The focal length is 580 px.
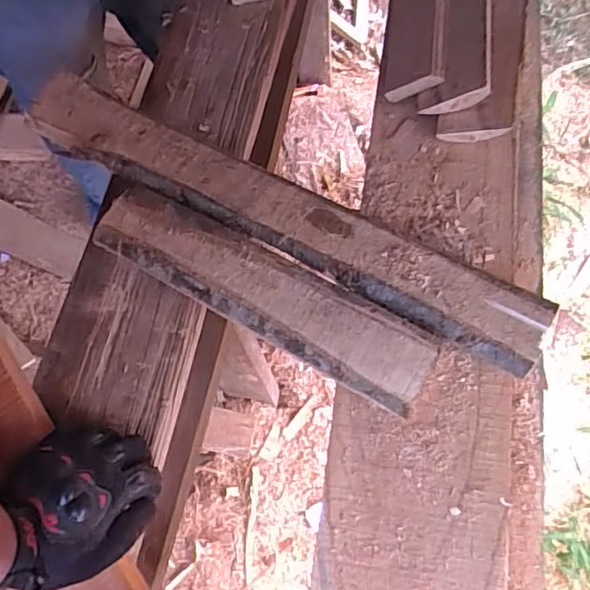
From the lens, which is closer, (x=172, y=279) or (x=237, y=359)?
(x=172, y=279)

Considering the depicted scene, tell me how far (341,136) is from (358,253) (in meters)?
0.883

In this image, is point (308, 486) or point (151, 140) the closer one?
point (151, 140)

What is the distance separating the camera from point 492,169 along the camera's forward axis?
2.084ft

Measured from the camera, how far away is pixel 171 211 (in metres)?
0.649

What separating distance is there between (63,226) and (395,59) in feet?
3.306

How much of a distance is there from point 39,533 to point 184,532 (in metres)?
0.753

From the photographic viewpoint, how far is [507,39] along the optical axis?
66.5cm

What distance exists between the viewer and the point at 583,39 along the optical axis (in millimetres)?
1883

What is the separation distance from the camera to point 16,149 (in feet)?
4.593

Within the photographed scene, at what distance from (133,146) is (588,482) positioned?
5.088ft

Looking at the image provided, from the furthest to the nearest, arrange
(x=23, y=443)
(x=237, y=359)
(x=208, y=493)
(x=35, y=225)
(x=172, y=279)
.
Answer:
1. (x=35, y=225)
2. (x=208, y=493)
3. (x=237, y=359)
4. (x=172, y=279)
5. (x=23, y=443)

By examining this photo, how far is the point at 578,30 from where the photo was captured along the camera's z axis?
188.3 cm

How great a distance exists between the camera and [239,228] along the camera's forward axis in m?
0.637

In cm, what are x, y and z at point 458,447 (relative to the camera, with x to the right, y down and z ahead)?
(15.4, 14.4, 54.4)

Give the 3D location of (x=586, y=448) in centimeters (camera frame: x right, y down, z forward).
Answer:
(83.4, 44.0, 164.9)

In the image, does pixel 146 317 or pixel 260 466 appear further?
pixel 260 466

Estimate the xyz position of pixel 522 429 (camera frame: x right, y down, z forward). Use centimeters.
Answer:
(22.8, 13.5, 57.8)

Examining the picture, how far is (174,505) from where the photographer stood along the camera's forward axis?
2.089 feet

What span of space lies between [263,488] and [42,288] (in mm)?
685

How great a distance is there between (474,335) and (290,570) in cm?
86.9

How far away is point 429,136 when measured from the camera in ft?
2.163

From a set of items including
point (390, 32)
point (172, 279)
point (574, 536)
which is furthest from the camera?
point (574, 536)
